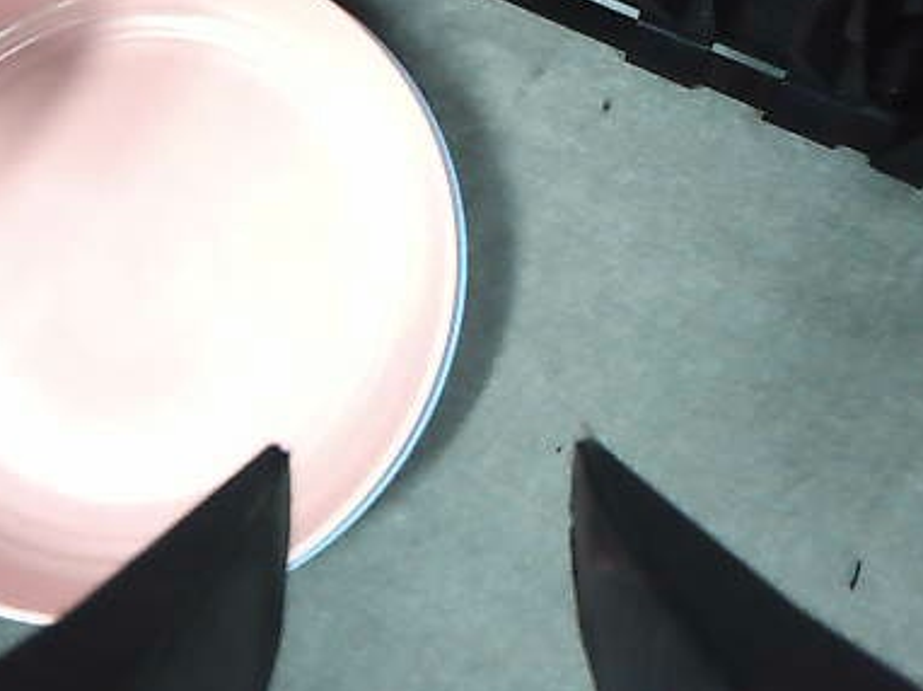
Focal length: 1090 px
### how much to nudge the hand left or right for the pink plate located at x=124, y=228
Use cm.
9.8 cm to the left.

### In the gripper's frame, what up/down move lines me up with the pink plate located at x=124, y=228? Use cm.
5.8 cm down.

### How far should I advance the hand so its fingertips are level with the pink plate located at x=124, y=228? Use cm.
Approximately 22.3 cm.

